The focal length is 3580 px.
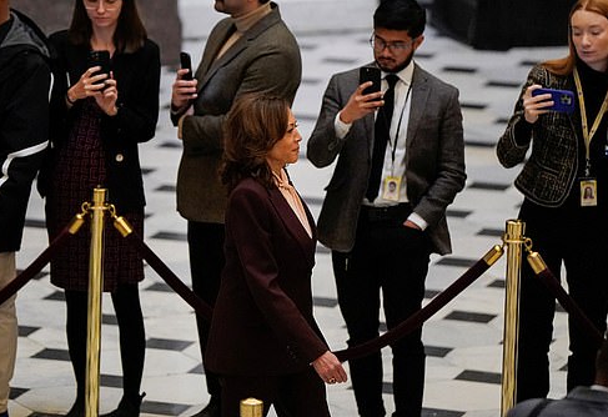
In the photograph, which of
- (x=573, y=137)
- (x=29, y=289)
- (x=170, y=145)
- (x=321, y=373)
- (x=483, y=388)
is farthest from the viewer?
(x=170, y=145)

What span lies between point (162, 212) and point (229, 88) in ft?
27.3

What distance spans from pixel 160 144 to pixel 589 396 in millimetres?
18177

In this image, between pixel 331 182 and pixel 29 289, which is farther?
pixel 29 289

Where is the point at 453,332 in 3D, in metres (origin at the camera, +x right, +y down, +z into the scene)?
(0.78, 0.65, 18.72)

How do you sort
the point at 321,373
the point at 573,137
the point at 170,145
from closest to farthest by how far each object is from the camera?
1. the point at 321,373
2. the point at 573,137
3. the point at 170,145

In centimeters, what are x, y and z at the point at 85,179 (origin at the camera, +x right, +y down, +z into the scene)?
(-92, -12, 1508)

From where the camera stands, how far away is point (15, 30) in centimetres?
1490

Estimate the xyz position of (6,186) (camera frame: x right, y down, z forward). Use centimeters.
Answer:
(-121, -9, 1458)

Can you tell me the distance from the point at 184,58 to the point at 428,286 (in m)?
6.08

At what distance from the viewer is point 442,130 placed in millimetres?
14543

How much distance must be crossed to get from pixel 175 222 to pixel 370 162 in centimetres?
849

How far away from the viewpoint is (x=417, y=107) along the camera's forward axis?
14472 mm

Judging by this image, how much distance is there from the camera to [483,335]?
18615mm

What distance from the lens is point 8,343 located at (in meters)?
15.2

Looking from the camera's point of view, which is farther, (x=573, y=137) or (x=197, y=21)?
(x=197, y=21)

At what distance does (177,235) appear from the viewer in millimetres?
22371

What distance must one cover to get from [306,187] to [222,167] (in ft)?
41.5

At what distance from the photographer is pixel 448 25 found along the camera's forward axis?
110ft

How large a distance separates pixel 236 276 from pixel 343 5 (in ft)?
78.7

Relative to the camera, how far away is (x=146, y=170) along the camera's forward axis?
25.5 m

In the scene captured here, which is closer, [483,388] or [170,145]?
[483,388]

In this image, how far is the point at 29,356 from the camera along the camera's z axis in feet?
57.7
